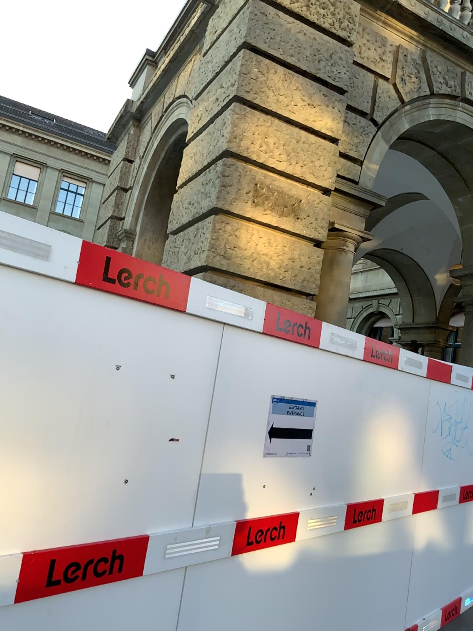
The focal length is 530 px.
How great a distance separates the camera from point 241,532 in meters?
2.40

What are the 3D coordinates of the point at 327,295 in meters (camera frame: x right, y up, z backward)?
(0.87, 0.12, -4.95)

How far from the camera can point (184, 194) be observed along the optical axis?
478cm

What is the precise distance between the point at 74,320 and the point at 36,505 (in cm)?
59

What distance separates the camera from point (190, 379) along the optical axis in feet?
7.05

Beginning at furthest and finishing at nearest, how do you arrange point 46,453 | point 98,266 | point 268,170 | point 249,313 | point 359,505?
point 268,170
point 359,505
point 249,313
point 98,266
point 46,453

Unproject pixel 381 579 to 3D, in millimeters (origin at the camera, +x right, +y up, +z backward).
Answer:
(978, -1810, -3520)

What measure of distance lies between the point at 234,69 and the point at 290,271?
188 centimetres

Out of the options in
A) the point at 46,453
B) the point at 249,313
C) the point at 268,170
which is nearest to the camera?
the point at 46,453

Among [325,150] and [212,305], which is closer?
[212,305]

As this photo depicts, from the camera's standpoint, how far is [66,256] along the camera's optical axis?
5.54 ft

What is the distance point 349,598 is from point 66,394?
2425 millimetres

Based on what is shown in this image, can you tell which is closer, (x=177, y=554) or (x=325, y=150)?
(x=177, y=554)

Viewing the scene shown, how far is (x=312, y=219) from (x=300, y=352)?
2429mm

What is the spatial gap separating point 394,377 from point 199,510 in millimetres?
1856

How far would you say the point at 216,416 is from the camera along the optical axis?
7.47 feet

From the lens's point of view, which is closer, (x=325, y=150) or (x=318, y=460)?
(x=318, y=460)

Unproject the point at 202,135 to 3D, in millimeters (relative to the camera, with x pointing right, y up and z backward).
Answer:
(-317, 1631, -4957)

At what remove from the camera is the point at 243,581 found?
7.98 ft

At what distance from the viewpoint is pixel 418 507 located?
3961 millimetres

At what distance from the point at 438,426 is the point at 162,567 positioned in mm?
2830

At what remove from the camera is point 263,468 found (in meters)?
2.52

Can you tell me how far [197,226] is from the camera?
14.8 feet
